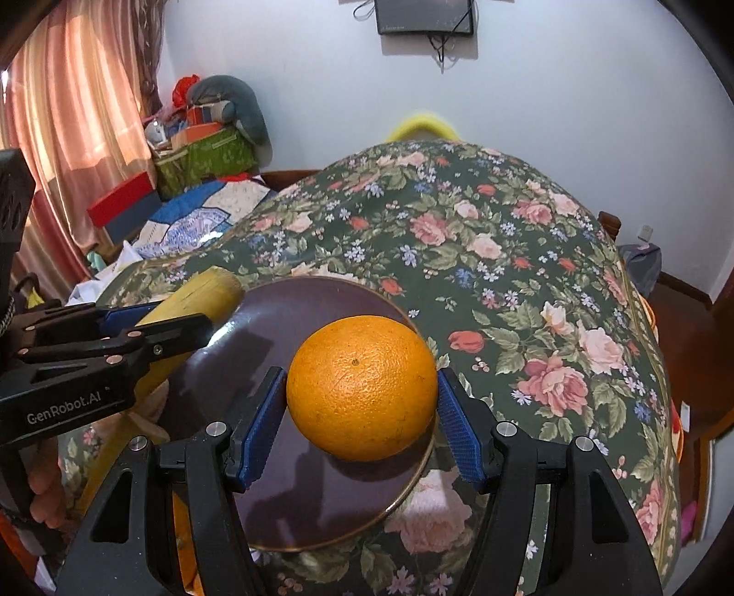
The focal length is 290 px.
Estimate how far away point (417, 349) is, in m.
0.108
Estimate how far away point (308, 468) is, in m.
0.140
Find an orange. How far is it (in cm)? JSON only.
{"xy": [363, 381], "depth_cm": 9.5}
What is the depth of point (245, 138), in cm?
133.0
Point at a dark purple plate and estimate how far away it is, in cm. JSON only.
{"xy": [312, 499], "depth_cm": 12.3}
